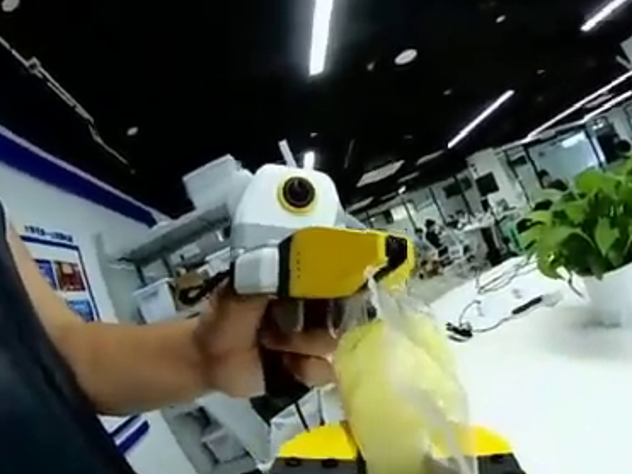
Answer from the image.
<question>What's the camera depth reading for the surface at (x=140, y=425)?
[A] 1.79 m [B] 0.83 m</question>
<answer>[A] 1.79 m</answer>
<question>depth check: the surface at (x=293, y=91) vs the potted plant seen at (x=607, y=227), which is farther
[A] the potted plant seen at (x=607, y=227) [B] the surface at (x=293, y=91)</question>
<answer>[B] the surface at (x=293, y=91)</answer>
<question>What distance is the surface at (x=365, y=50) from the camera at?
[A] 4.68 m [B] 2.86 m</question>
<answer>[B] 2.86 m</answer>
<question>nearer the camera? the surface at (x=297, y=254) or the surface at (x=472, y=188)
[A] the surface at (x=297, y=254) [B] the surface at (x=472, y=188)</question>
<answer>[A] the surface at (x=297, y=254)</answer>
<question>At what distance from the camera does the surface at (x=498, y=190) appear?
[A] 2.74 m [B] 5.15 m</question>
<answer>[B] 5.15 m</answer>
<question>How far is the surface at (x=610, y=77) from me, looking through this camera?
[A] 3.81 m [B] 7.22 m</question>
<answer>[A] 3.81 m</answer>
